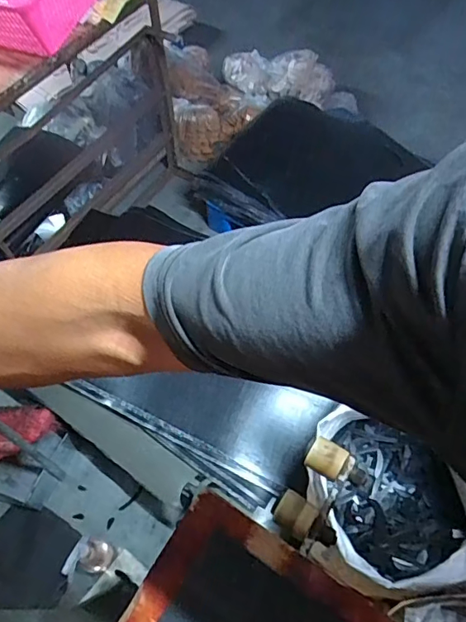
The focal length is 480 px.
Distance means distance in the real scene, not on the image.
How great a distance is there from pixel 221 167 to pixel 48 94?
1.021 meters

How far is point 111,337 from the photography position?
0.287 m

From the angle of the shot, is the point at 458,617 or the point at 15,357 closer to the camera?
the point at 15,357

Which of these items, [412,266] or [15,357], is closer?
[412,266]

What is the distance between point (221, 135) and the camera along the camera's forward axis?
222.3cm

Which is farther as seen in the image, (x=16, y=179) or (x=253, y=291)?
(x=16, y=179)

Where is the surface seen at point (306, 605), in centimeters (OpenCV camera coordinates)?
(7.0, 28.2, 46.7)

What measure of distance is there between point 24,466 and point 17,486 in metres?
0.059

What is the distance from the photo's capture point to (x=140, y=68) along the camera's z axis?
1897 mm

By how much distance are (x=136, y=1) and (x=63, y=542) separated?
1.687 meters

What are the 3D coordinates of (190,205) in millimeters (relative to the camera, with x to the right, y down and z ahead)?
(-184, -455, 2068)

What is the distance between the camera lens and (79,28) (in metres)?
1.456

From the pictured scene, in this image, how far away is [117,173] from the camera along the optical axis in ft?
6.409

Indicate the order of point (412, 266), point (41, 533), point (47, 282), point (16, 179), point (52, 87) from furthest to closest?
point (52, 87) > point (16, 179) > point (41, 533) > point (47, 282) > point (412, 266)

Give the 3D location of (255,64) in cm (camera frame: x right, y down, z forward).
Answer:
(10.8, -119.2, 232.6)

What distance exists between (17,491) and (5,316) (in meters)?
1.353

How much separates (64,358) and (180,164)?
2.076 metres

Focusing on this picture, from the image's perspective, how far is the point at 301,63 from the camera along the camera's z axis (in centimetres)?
232.2

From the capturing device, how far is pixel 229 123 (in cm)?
221.3

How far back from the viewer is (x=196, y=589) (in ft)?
1.546

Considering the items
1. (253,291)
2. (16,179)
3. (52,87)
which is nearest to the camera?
(253,291)

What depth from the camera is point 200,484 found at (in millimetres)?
1200

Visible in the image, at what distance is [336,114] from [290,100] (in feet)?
0.748
